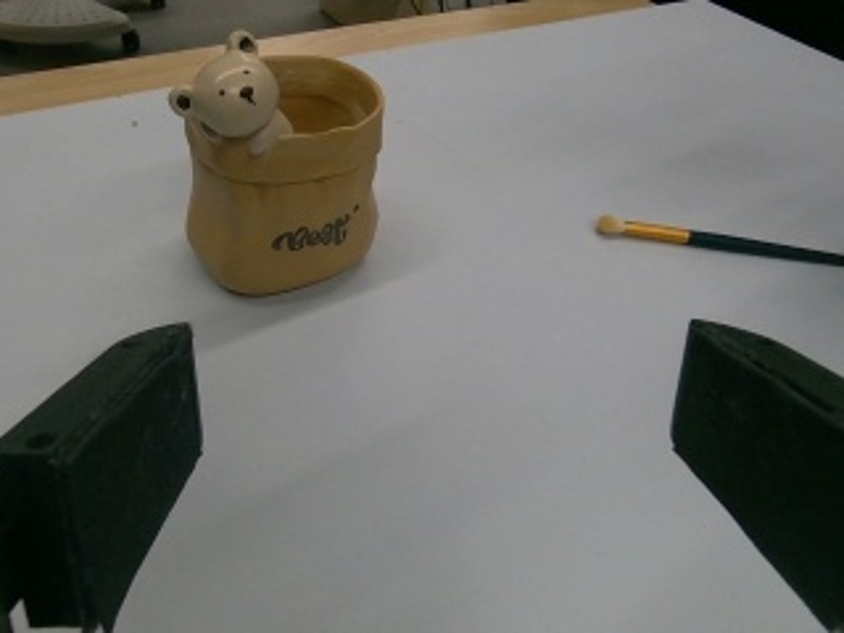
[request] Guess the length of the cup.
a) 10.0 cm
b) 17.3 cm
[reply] a
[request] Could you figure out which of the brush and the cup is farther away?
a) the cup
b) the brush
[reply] b
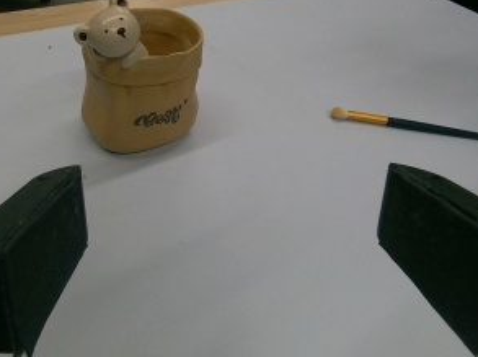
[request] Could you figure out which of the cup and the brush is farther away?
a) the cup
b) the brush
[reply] b
